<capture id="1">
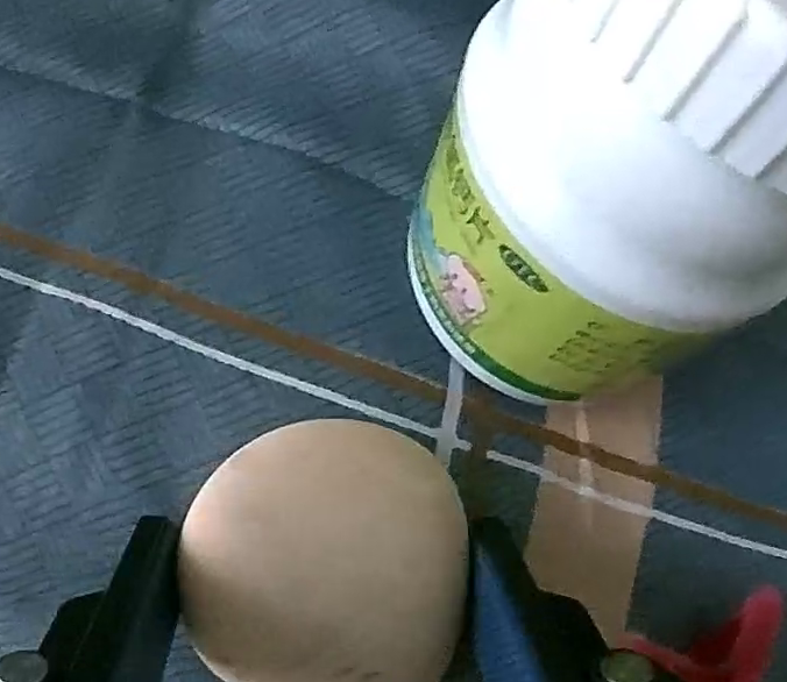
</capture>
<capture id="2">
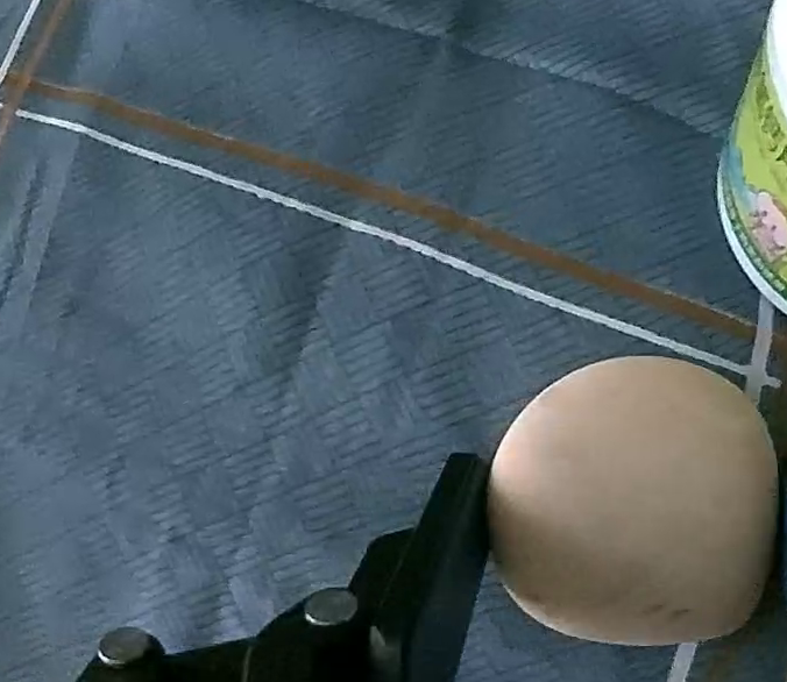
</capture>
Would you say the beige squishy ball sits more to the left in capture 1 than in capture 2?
yes

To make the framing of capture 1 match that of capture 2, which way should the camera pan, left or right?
left

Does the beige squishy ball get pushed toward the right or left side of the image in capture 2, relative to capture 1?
right

